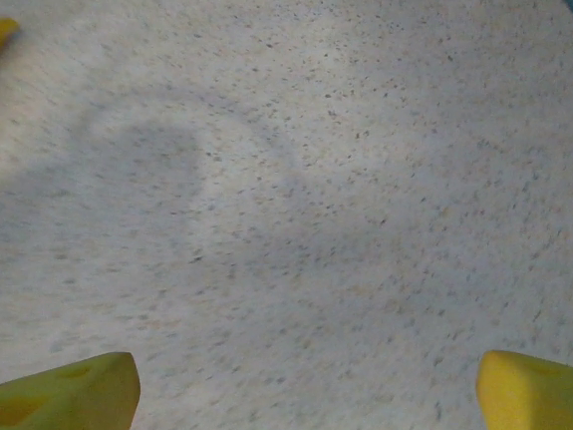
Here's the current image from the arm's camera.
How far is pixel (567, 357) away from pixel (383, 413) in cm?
Around 10.3 centimeters, point to point.
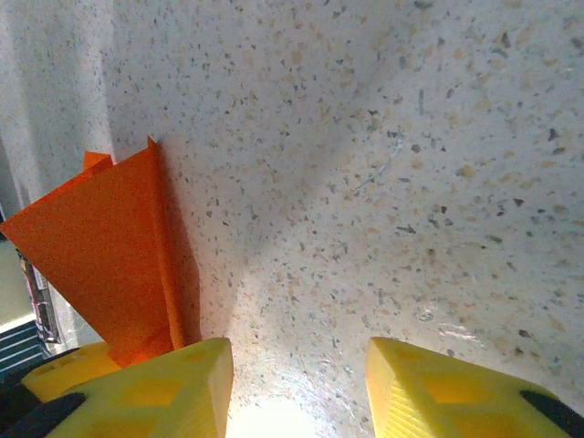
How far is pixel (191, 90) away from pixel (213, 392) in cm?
Around 12.4 centimeters, point to point.
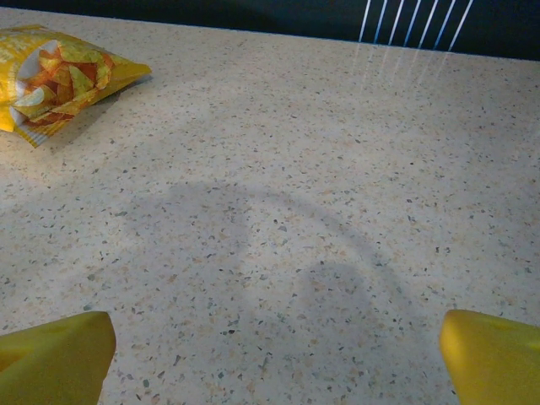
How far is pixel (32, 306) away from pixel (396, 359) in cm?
Around 18.3 centimeters, point to point.
